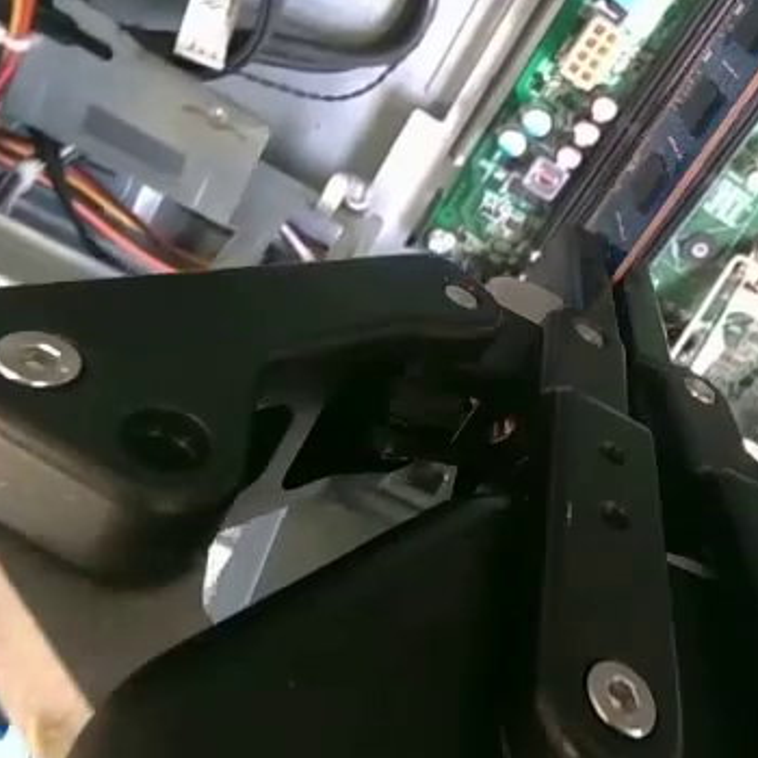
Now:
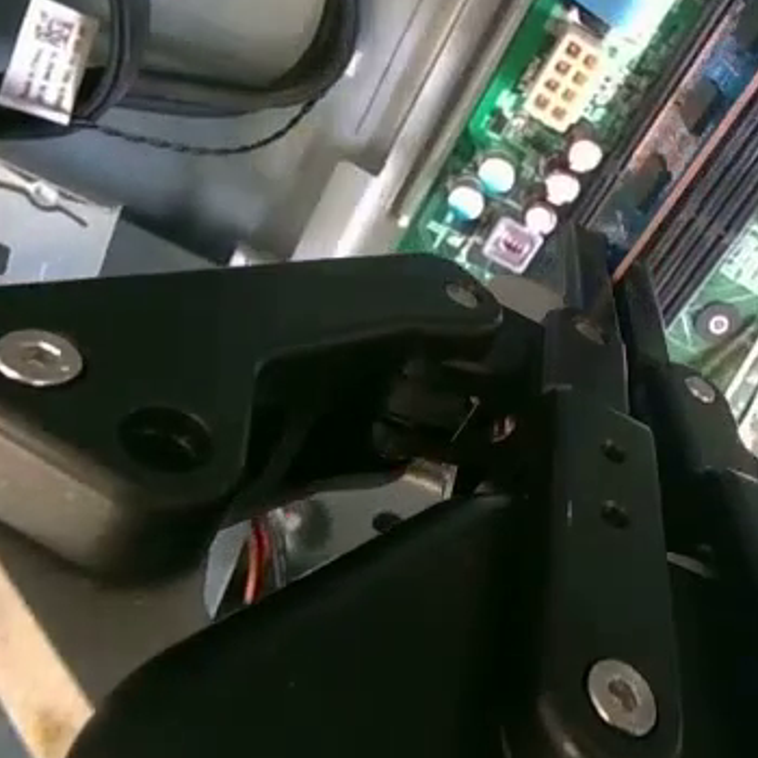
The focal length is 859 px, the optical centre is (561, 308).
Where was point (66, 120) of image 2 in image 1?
[220, 67]
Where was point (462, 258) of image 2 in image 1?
[503, 190]
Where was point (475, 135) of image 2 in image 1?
[520, 93]
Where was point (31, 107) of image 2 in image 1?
[196, 56]
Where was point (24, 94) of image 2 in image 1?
[192, 47]
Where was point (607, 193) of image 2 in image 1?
[619, 142]
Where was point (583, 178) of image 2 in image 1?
[602, 127]
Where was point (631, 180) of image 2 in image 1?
[638, 128]
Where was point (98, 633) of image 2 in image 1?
on the gripper
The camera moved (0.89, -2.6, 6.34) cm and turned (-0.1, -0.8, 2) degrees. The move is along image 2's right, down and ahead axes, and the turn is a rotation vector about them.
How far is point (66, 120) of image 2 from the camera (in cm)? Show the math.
In image 1: (220, 67)
Lens distortion: small
With the camera's turn undone = (220, 67) rotated by (0.1, 0.8, -2) degrees = (225, 78)
Disparity in x = 225 - 66 = 159 px
Pixels from centre = 225 - 561 = -336 px
Depth = (focal length × move right - pixels from centre × move ahead) / disparity = (859 × 0.89 - (-336) × 6.34) / 159 = (764.51 - (-2130.24)) / 159 = 2894.75 / 159 = 18.2 cm
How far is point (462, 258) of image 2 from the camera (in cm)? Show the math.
In image 1: (503, 190)
Lens distortion: small
With the camera's turn undone = (503, 190) rotated by (0.1, 0.8, -2) degrees = (511, 190)
Disparity in y = 190 - 258 = -68 px
Pixels from centre = 190 - 308 = -118 px
Depth = (focal length × move down - pixels from centre × move ahead) / disparity = (859 × (-2.6) - (-118) × 6.34) / (-68) = (-2233.4 - (-748.12)) / (-68) = -1485.28 / (-68) = 21.8 cm
